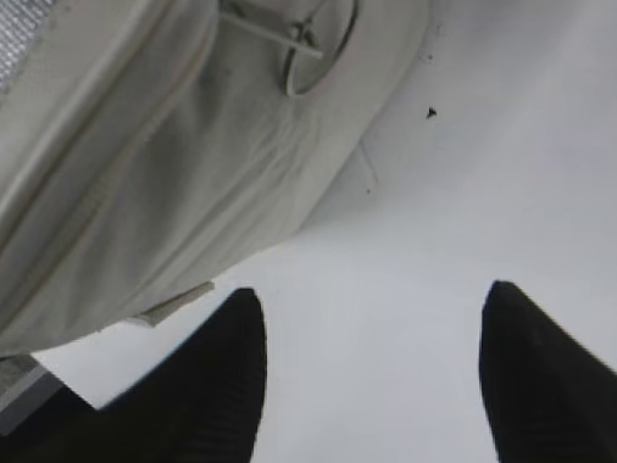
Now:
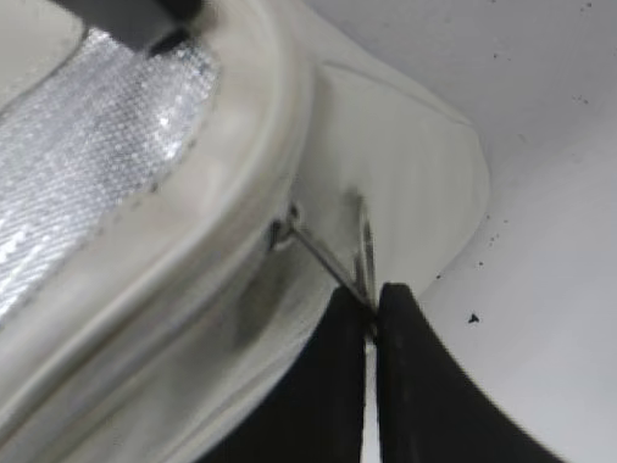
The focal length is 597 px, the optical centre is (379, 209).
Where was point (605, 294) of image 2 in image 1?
[568, 90]
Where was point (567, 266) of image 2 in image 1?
[530, 70]
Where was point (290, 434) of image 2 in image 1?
on the gripper
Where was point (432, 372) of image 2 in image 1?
on the gripper
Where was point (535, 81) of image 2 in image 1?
out of view
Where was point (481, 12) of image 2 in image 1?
out of view
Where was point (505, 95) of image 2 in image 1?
out of view
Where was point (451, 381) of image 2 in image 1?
on the gripper
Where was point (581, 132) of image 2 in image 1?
out of view
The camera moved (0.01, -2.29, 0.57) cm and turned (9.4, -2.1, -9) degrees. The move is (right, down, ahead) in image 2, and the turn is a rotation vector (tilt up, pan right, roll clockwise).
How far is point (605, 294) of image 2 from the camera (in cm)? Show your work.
Match in image 1: (568, 90)
Lens distortion: small
Without the rotation = (568, 90) rotated by (-9.4, 2.1, 9) degrees = (598, 221)
Shift in y = 221 - 294 = -73 px
Pixels from centre = 221 - 209 = 12 px
Depth = (focal length · move down - pixels from centre · move ahead) / shift = (597 · (-2.29) - 12 · 0.57) / (-73) = (-1367.13 - 6.84) / (-73) = -1373.97 / (-73) = 18.8 cm
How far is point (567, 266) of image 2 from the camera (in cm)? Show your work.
Match in image 1: (530, 70)
Lens distortion: small
Without the rotation = (530, 70) rotated by (-9.4, 2.1, 9) degrees = (562, 196)
Shift in y = 196 - 266 = -70 px
Pixels from centre = 196 - 209 = -13 px
Depth = (focal length · move down - pixels from centre · move ahead) / shift = (597 · (-2.29) - (-13) · 0.57) / (-70) = (-1367.13 - (-7.41)) / (-70) = -1359.72 / (-70) = 19.4 cm
